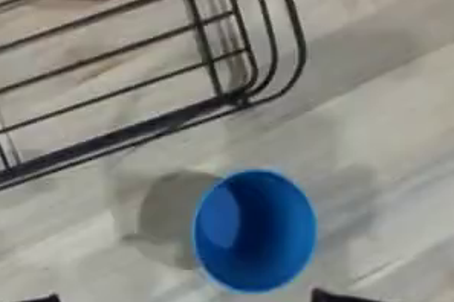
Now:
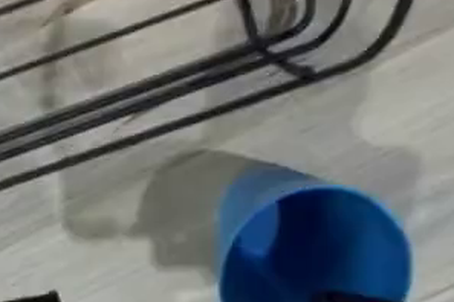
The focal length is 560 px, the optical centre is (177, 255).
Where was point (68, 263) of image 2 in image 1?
[87, 252]
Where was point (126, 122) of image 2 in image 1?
[130, 151]
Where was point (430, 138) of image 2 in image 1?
[344, 163]
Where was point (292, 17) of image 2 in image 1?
[244, 81]
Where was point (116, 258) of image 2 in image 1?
[123, 249]
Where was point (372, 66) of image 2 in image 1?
[300, 114]
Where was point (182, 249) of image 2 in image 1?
[171, 242]
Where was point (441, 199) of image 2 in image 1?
[356, 207]
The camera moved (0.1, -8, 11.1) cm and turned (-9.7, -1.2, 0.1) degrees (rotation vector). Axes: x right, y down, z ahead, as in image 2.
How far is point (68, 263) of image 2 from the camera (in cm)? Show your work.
Same point in image 1: (87, 252)
Lens distortion: small
Corrected for the turn = (87, 252) rotated by (9.7, 1.2, -0.1) degrees = (98, 156)
Shift in y = 156 - 263 = -107 px
Pixels from centre = 156 - 255 = -99 px
Depth = (focal length · move down - pixels from centre · move ahead) / shift = (560 · (-8) - (-99) · 11.1) / (-107) = (-4480 - (-1098.9)) / (-107) = -3381.1 / (-107) = 31.6 cm
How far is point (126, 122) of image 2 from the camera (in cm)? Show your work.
Same point in image 1: (130, 151)
Lens distortion: small
Corrected for the turn = (130, 151) rotated by (9.7, 1.2, -0.1) degrees = (140, 49)
Shift in y = 49 - 122 = -73 px
Pixels from centre = 49 - 255 = -206 px
Depth = (focal length · move down - pixels from centre · move ahead) / shift = (560 · (-8) - (-206) · 11.1) / (-73) = (-4480 - (-2286.6)) / (-73) = -2193.4 / (-73) = 30.0 cm
